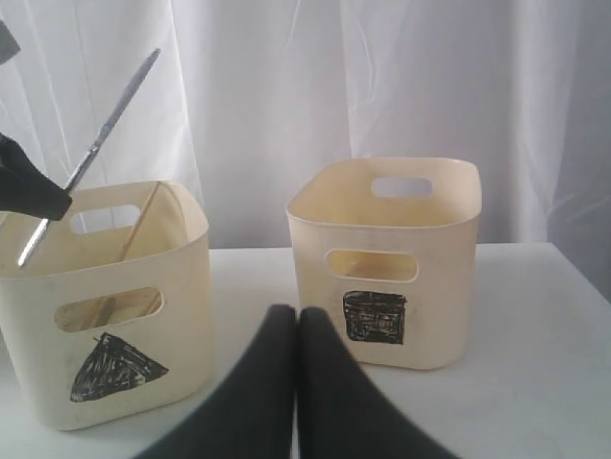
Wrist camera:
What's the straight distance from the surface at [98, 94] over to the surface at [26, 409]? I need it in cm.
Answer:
That's roughly 50.0 centimetres.
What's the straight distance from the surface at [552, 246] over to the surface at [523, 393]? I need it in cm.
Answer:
That's roughly 32.8 centimetres.
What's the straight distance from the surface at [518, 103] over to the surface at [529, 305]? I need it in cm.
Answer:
That's roughly 30.2 centimetres.
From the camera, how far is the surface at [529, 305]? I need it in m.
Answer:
Its depth is about 0.577 metres.
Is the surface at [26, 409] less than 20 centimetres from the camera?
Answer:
no
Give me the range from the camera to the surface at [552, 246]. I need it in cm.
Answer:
Its depth is about 71.3 centimetres.
